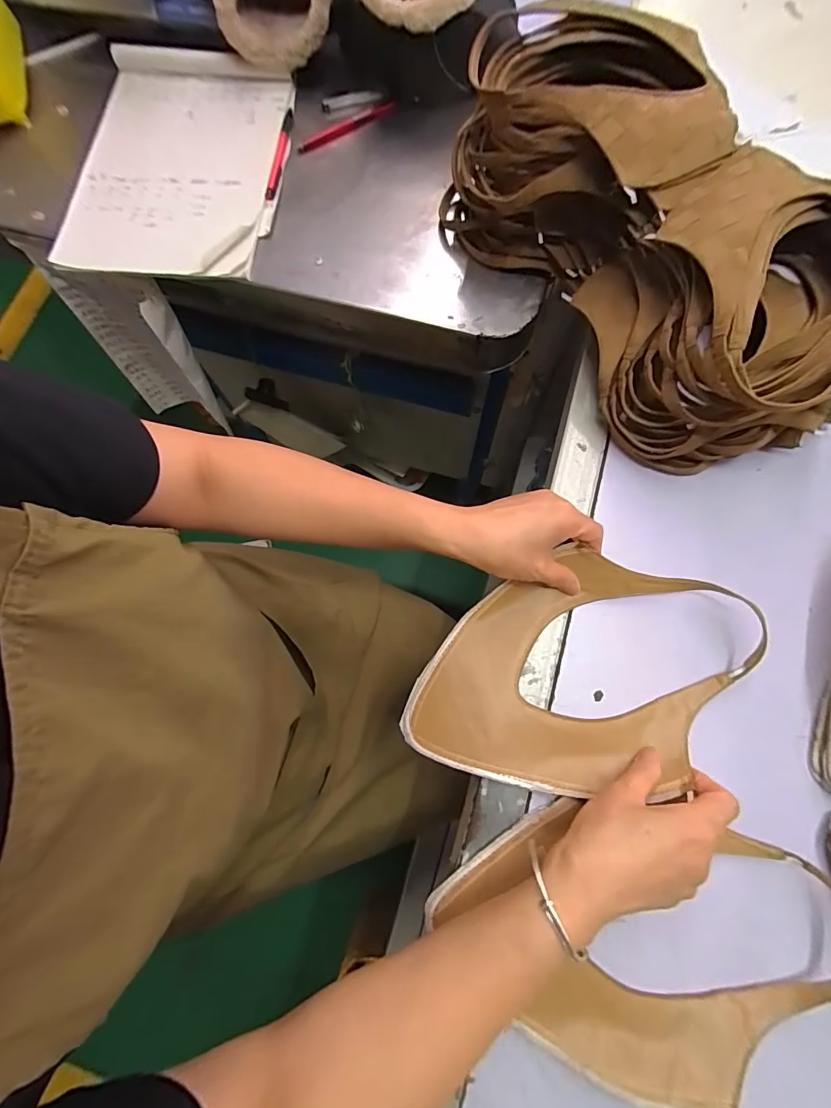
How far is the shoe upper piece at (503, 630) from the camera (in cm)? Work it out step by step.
Edge pixels: (405, 703), (692, 787)
Actual size ~ 24.0 cm
Size in the image = sqrt((692 - 405)**2 + (787 - 703)**2) = 299 px
Focal length ~ 440 px
Distance = focal length * actual size / size in the image = 440 * 24.0 / 299 = 35.3 cm
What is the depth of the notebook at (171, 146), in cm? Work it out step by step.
Edge pixels: (49, 261), (290, 80)
Actual size ~ 33.6 cm
Size in the image = sqrt((290 - 49)**2 + (261 - 80)**2) = 301 px
Distance = focal length * actual size / size in the image = 440 * 33.6 / 301 = 49.1 cm
